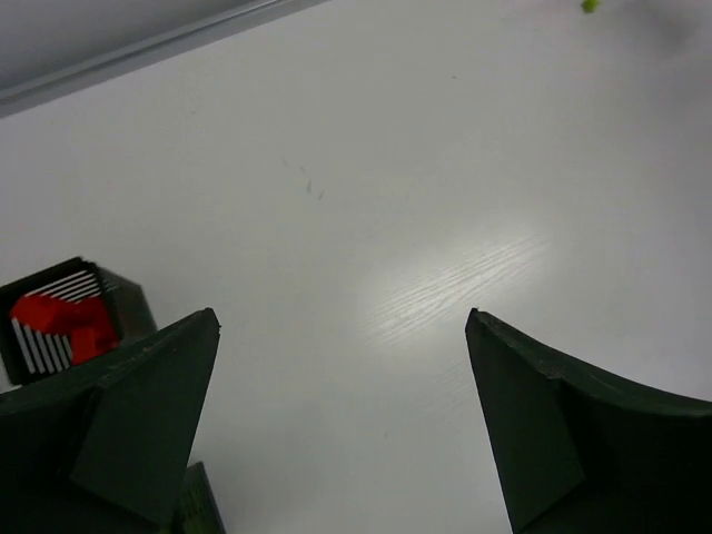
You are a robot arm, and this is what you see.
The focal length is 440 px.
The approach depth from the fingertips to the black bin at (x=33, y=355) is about 89 mm.
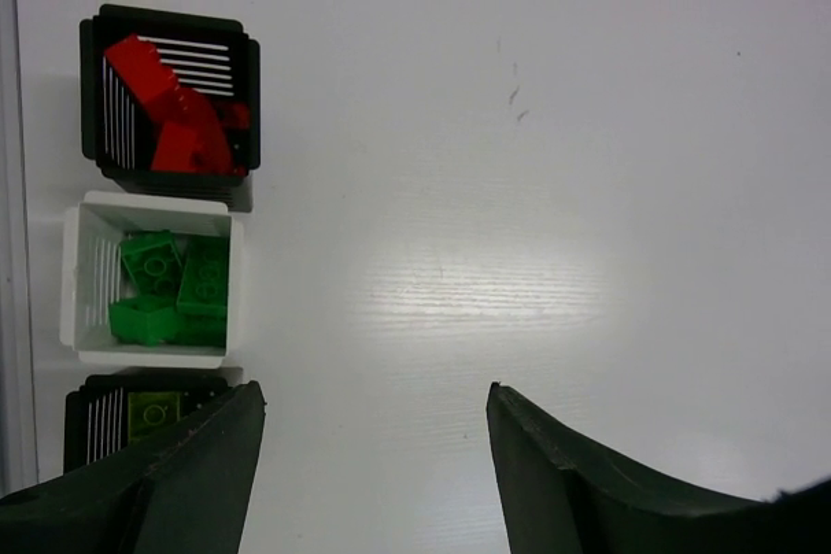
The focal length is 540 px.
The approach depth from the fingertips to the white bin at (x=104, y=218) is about 159 mm.
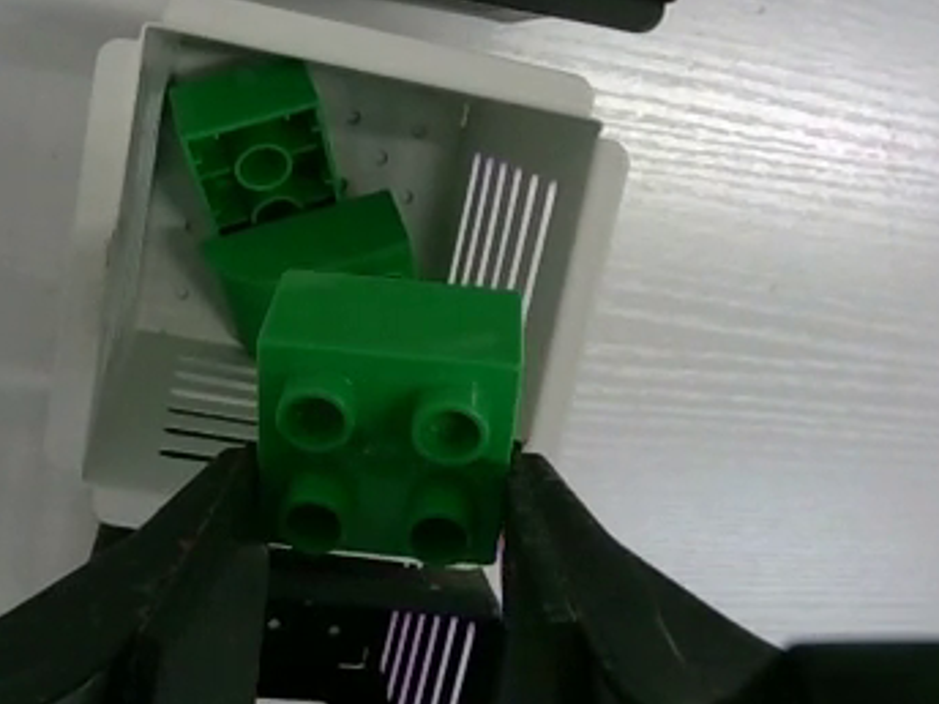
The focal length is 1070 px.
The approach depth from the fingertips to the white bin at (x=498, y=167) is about 99 mm.
